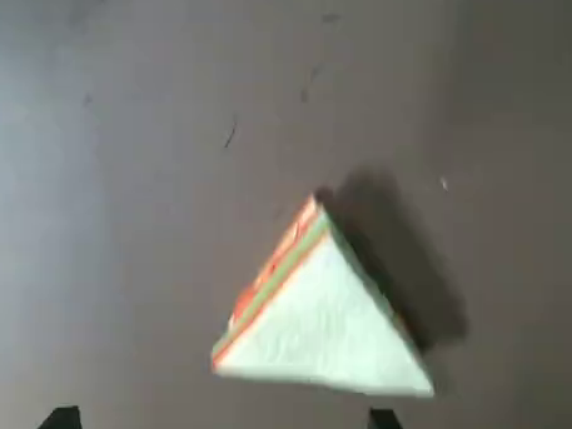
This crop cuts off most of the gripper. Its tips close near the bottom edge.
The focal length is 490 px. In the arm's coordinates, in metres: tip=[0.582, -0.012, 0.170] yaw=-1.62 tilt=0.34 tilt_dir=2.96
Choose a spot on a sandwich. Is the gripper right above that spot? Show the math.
Sandwich: pixel (322, 310)
Going straight down, the gripper lands at: (253, 211)
Offset right in the image ~ 0.042 m
Offset up in the image ~ -0.044 m
Image right, in the arm's axes = (cos(yaw), sin(yaw)) = (cos(-1.62), sin(-1.62)) = (-0.049, -0.999)
Image up, in the arm's axes = (-sin(yaw), cos(yaw)) = (0.999, -0.049)
Move = offset right * image right + offset up * image up = 0.042 * (-0.049, -0.999) + (-0.044) * (0.999, -0.049) = (-0.046, -0.040) m
New position = tip + move = (0.582, -0.012) + (-0.046, -0.040) = (0.536, -0.052) m
Distance to move = sqrt((-0.046)**2 + (-0.040)**2) = 0.061 m
Lined up (within 0.02 m)? 0.061 >= 0.02, so no
